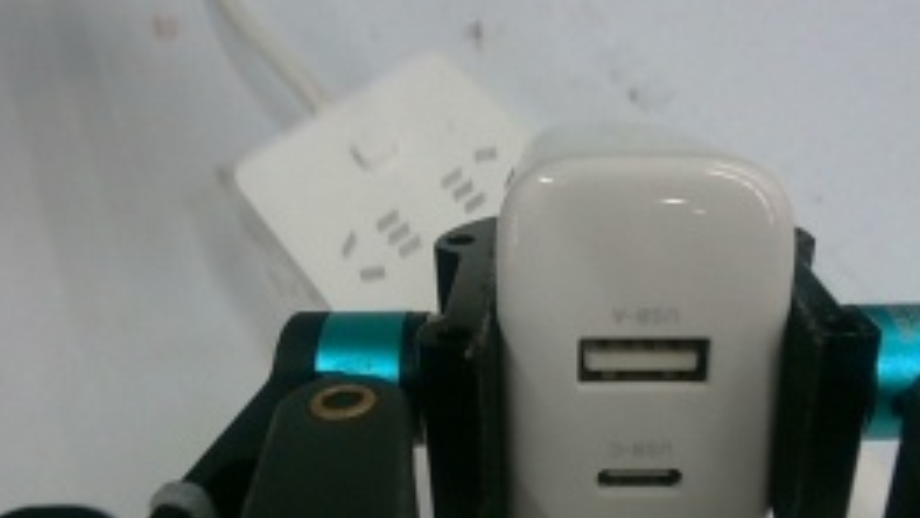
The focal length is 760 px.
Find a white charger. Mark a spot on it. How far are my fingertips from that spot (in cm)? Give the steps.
Where the fingertips would meet: pixel (615, 365), depth ≈ 11.2 cm
White charger: pixel (645, 225), depth ≈ 8.7 cm
Ahead = object depth - fingertip depth = 8.7 - 11.2 = -2.5 cm
Right of the fingertips ≈ 0.1 cm
Down from the fingertips ≈ -1.7 cm
Total distance = √(ahead² + right² + down²) = √((-2.5)² + 0.1² + (-1.7)²) = 3.0 cm
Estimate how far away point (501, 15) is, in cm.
32.6
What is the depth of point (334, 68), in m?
0.317
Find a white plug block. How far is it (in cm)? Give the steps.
Pixel: (390, 173)
Edges: (269, 272), (518, 129)
Size in pixels = √((518 - 269)² + (272 - 129)²) = 287 px
Real size ≈ 10.3 cm
Depth = focal length × real size / size in pixels = 760 × 10.3 / 287 = 27.3 cm
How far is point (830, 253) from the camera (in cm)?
26.4
